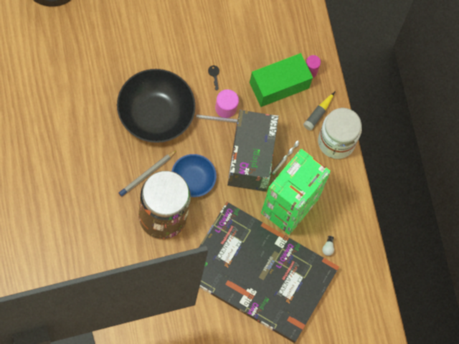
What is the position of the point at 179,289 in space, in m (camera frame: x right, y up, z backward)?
(-0.079, -0.188, -2.775)

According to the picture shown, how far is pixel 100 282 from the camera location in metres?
2.591

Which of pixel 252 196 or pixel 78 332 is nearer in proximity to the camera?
pixel 78 332

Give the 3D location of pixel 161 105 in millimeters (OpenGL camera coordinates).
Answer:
(-124, 120, -3169)

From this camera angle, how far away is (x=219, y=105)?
313.5 cm

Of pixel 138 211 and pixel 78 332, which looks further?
pixel 138 211

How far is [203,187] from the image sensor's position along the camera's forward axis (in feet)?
10.254

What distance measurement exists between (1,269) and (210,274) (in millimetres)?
367

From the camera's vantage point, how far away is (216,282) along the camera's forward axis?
3062mm

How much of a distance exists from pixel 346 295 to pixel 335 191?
7.60 inches

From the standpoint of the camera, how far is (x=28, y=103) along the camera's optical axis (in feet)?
10.353

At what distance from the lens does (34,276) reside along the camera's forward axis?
10.029 ft

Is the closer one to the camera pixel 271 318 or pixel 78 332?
pixel 78 332

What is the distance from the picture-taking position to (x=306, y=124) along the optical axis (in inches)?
124.56

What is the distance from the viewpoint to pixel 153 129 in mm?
3154

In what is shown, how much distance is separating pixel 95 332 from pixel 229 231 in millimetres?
296

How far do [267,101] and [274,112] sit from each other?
28 mm
